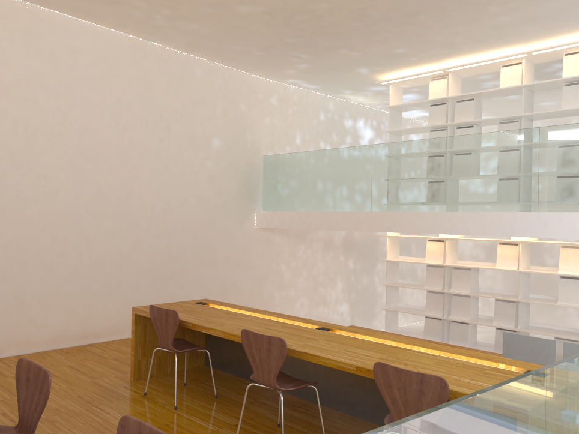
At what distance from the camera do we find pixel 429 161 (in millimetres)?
5549

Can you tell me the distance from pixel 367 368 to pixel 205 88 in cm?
481

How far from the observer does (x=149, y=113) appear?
6096mm

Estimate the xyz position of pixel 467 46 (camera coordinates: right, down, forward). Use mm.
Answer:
(1960, -1878, 5884)

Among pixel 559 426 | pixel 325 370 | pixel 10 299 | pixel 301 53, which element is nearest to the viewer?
pixel 559 426

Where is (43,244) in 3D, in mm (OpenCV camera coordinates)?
(-2441, 268, 5265)

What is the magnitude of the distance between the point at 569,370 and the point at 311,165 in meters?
4.69

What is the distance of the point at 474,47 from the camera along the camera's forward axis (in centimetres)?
592

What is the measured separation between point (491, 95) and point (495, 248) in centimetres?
477

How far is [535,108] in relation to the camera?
897 cm

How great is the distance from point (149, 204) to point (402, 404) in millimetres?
4364

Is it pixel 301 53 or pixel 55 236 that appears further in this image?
pixel 301 53

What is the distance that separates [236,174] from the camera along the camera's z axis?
7025 mm

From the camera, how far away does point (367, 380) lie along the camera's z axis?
3610mm

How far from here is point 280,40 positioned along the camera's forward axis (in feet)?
19.5

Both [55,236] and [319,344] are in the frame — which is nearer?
[319,344]

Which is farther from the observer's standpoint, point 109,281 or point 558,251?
point 558,251

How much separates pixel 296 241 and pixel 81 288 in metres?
3.26

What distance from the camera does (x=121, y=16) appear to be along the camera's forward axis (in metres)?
5.43

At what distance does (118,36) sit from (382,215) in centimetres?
348

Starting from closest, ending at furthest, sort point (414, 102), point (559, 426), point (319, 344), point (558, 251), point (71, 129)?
point (559, 426) < point (319, 344) < point (71, 129) < point (414, 102) < point (558, 251)

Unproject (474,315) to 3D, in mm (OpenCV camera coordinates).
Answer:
(2252, 1201, 6510)

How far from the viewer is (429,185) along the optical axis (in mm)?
5544
